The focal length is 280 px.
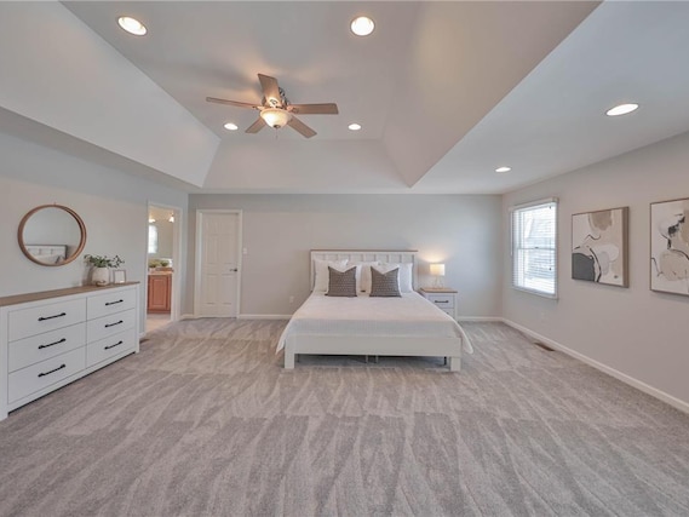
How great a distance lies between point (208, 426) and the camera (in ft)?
7.04

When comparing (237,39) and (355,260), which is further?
(355,260)

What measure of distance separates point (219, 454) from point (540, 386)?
2881 mm

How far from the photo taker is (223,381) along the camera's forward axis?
9.40 ft

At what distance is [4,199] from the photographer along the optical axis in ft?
8.45

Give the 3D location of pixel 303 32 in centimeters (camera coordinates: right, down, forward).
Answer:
(-31, -174, 218)

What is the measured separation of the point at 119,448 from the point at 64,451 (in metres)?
0.34

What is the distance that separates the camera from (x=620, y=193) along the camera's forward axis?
9.55ft

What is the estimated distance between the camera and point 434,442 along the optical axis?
77.8 inches

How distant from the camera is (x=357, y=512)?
1.46 metres

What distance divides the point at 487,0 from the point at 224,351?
4110 millimetres

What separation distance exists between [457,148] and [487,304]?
3548 mm

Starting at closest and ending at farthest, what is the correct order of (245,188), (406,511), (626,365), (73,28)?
(406,511) → (73,28) → (626,365) → (245,188)

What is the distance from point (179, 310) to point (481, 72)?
5722 millimetres

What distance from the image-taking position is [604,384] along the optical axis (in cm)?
280

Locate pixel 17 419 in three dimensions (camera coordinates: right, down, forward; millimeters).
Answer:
(-2508, 1237, 2203)

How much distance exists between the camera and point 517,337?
431 cm

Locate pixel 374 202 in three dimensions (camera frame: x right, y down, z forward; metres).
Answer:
(0.58, -1.06, 5.36)

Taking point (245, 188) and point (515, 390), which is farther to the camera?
point (245, 188)

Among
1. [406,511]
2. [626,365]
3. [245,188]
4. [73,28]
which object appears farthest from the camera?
[245,188]

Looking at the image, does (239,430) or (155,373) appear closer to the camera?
(239,430)

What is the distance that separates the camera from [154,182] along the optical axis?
4.51 m

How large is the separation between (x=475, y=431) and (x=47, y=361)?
11.9 feet
